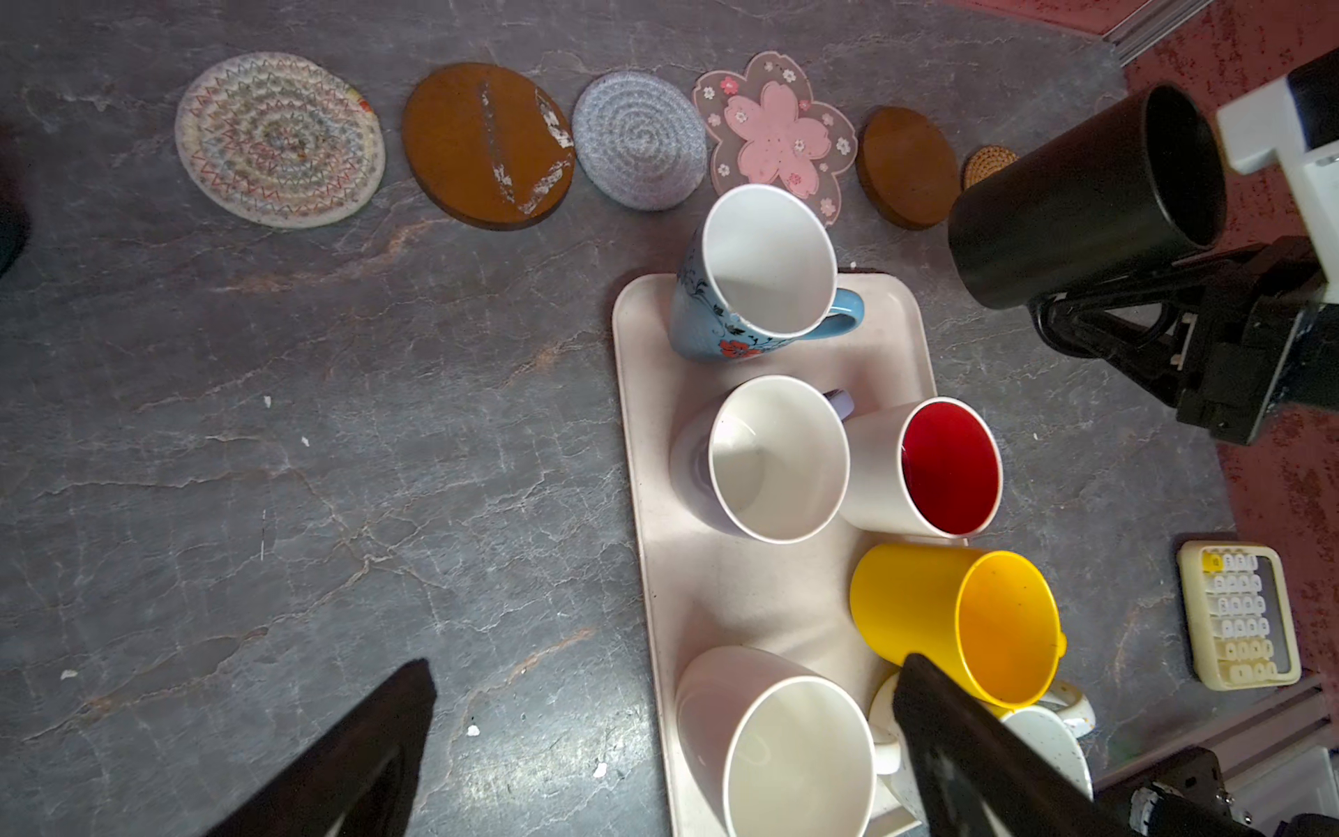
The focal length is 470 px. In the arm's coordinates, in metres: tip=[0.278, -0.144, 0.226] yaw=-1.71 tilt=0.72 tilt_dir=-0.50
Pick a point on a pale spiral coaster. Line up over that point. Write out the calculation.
Pale spiral coaster: pixel (280, 138)
Spot straight below the gripper: (561, 569)
Error right in the picture: about -0.179 m
Error up in the picture: about 0.242 m
Picture right, in the arm's axes = (cos(yaw), sin(yaw)) = (cos(-1.71), sin(-1.71)) = (-0.139, -0.990)
Picture up, in the arm's axes = (-sin(yaw), cos(yaw)) = (0.990, -0.139)
Move = error right * picture right + error up * picture up = -0.179 * (-0.139, -0.990) + 0.242 * (0.990, -0.139) = (0.264, 0.144) m
Goal = tip + move = (0.278, -0.144) + (0.264, 0.144) = (0.542, 0.000) m
Distance to move = sqrt(0.264^2 + 0.144^2) = 0.301 m
Lined up to begin with (within 0.02 m)? 0.301 >= 0.02, so no
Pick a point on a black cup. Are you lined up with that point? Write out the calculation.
Black cup: pixel (1086, 196)
Spot straight below the gripper: (561, 569)
Error right in the picture: about 0.240 m
Error up in the picture: about 0.181 m
Picture right, in the arm's axes = (cos(yaw), sin(yaw)) = (cos(-1.71), sin(-1.71)) = (-0.139, -0.990)
Picture up, in the arm's axes = (-sin(yaw), cos(yaw)) = (0.990, -0.139)
Move = error right * picture right + error up * picture up = 0.240 * (-0.139, -0.990) + 0.181 * (0.990, -0.139) = (0.146, -0.263) m
Goal = tip + move = (0.278, -0.144) + (0.146, -0.263) = (0.424, -0.407) m
Distance to move = sqrt(0.146^2 + (-0.263)^2) = 0.301 m
Lined up (within 0.02 m)? 0.301 >= 0.02, so no
